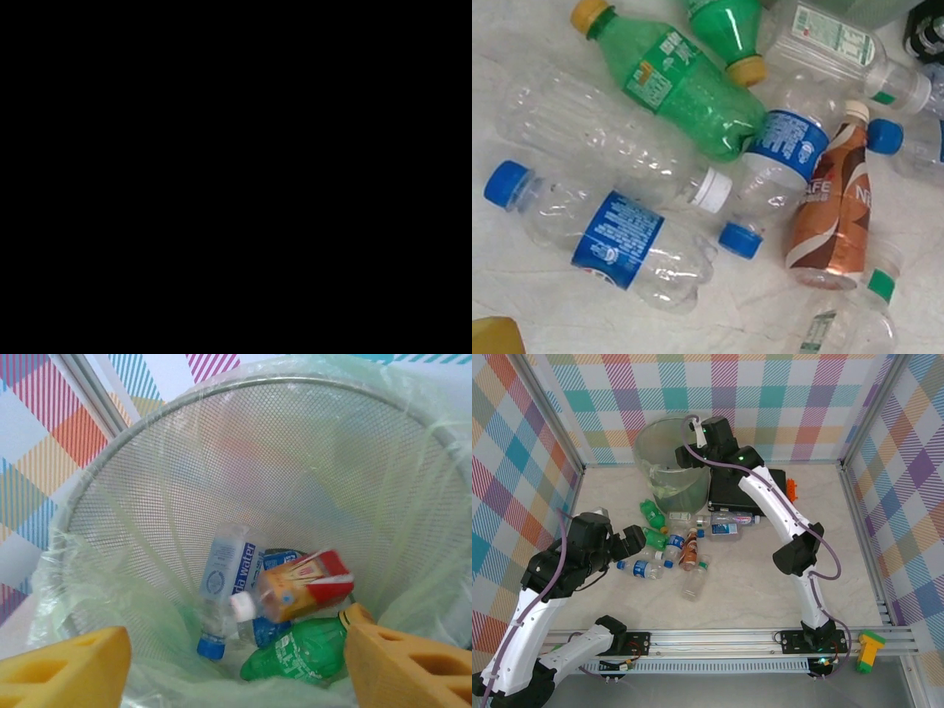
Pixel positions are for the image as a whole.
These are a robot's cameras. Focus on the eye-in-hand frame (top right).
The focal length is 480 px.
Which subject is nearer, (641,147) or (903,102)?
(641,147)

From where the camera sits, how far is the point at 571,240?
31.7cm

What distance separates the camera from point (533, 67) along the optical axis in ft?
1.252

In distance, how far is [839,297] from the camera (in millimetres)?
374

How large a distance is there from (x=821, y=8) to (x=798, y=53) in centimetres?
4.6

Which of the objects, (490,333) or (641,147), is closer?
(490,333)

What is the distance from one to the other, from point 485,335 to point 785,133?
0.302m

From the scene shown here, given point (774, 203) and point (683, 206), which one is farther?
point (683, 206)

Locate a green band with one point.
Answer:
[882, 286]

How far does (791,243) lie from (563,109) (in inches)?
7.54

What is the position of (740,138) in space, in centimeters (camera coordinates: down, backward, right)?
(-3.0, -36.7, 2.5)

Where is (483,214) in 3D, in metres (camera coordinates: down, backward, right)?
(0.026, -0.354, -0.155)

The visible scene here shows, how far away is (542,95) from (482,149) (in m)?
0.075

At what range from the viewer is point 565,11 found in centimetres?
39.7

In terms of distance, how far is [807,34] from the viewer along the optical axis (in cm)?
38.4

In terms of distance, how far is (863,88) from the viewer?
412 millimetres

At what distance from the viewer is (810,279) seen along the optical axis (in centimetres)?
37.1

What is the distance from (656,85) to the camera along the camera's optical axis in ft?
1.144
